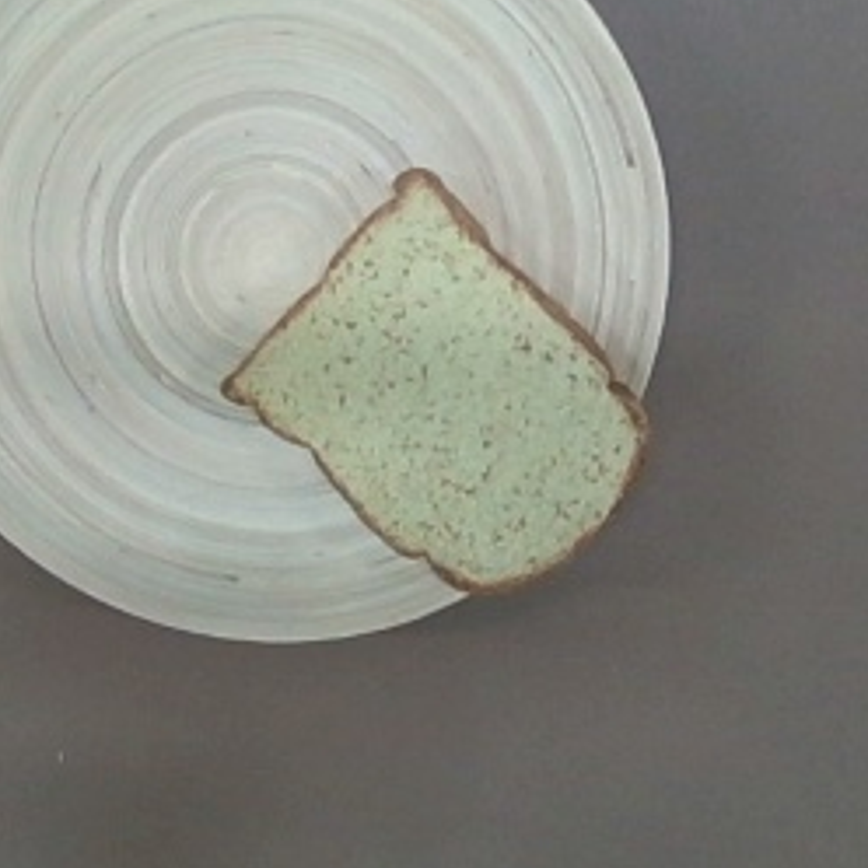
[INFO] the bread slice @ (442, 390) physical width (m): 0.140
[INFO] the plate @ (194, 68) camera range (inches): 20.1
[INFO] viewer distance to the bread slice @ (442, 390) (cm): 51.3
